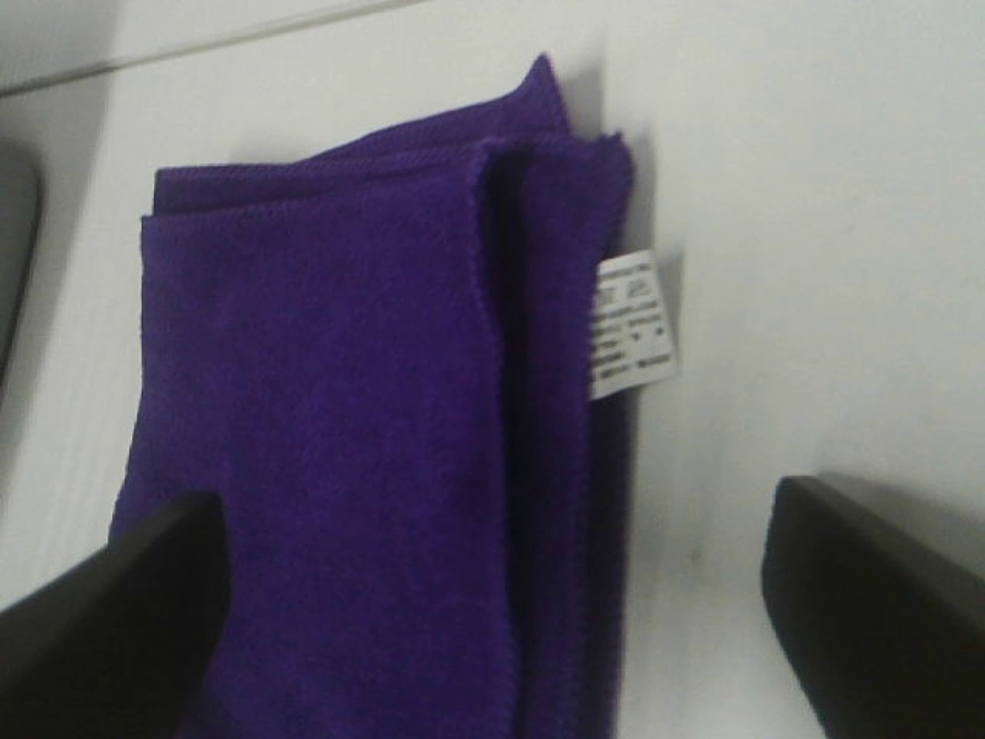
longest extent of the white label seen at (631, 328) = 2.9 centimeters
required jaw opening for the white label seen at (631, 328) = 1.7 centimeters
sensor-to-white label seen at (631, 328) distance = 16.7 centimeters
